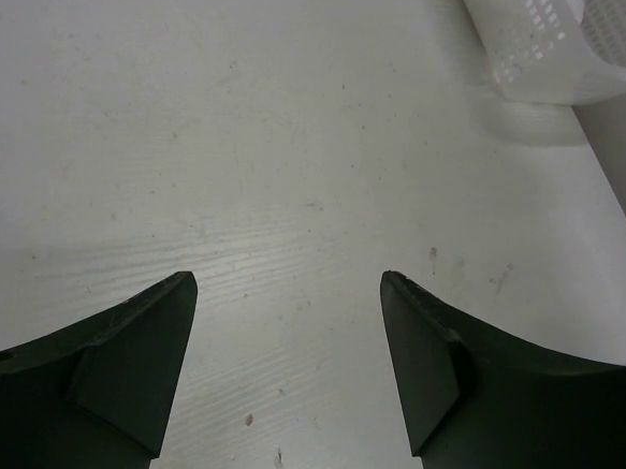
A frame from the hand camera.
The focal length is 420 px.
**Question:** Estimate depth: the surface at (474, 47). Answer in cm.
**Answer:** 50.1cm

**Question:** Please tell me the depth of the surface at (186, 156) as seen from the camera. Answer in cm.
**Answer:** 26.2cm

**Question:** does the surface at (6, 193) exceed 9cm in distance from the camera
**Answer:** Yes

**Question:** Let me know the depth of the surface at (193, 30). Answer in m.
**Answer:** 0.299m

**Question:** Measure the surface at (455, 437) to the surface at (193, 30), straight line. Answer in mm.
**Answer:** 309mm

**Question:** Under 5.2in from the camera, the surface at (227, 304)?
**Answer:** No

